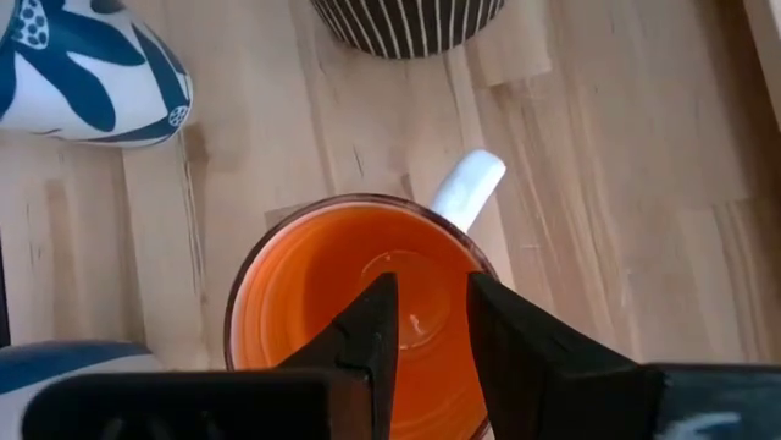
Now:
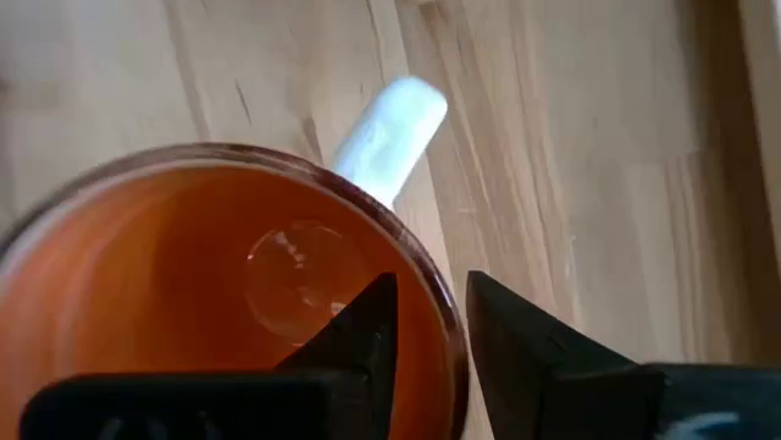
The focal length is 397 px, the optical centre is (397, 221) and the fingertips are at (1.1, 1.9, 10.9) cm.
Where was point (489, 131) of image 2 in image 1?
[549, 181]
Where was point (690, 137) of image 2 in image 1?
[738, 184]
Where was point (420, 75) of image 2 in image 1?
[491, 138]
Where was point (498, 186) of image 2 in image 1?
[558, 226]
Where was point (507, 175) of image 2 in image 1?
[565, 217]
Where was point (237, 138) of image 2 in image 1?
[353, 189]
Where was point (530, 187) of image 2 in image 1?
[586, 227]
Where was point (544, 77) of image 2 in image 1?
[597, 137]
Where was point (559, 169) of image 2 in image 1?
[612, 212]
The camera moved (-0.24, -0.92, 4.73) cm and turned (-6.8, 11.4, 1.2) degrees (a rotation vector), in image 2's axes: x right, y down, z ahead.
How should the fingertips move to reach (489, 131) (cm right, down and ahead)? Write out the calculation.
In image 1: (549, 181)
Lens distortion: small
Corrected for the turn = (549, 181) rotated by (6.8, -11.4, -1.2) degrees = (464, 134)
Shift in x = 464 - 489 = -25 px
Pixels from centre = 464 - 397 = 67 px
Depth = (focal length * move right - pixels from centre * move ahead) / shift = (397 * (-0.24) - 67 * 4.73) / (-25) = (-95.28 - 316.91) / (-25) = -412.19 / (-25) = 16.5 cm
Right of the camera = (x - centre x) * depth / focal length = (489 - 397) * 16.5 / 397 = 3.8 cm
Down from the camera = (y - centre y) * depth / focal length = (131 - 221) * 16.5 / 397 = -3.7 cm
From the fingertips = (right, down, depth) - fingertips = (3.8, -3.7, 16.5) - (1.1, 1.9, 10.9) = (2.7, -5.6, 5.6) cm
Between the fingers? no
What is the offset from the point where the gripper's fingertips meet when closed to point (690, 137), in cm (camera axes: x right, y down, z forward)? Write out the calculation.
In image 1: (738, 184)
Lens distortion: small
Corrected for the turn = (738, 184) rotated by (6.8, -11.4, -1.2) degrees = (623, 138)
Shift in x = 623 - 690 = -67 px
Pixels from centre = 623 - 397 = 226 px
Depth = (focal length * move right - pixels from centre * move ahead) / shift = (397 * (-0.24) - 226 * 4.73) / (-67) = (-95.28 - 1068.98) / (-67) = -1164.26 / (-67) = 17.4 cm
Right of the camera: about 13.0 cm
Down from the camera: about -3.7 cm
From the fingertips = (right, down, depth) - fingertips = (13.0, -3.7, 17.4) - (1.1, 1.9, 10.9) = (11.9, -5.6, 6.5) cm
Between the fingers? no
